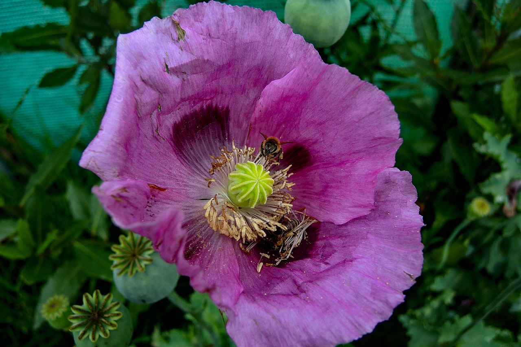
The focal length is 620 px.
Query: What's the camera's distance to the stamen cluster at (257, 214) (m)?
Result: 0.240
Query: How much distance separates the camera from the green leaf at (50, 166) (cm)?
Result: 31.0
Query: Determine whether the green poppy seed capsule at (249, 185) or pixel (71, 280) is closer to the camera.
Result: green poppy seed capsule at (249, 185)
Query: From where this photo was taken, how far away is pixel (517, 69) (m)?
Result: 0.295
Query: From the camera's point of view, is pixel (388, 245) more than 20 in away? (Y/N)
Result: N
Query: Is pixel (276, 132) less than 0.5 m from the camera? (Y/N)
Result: Y
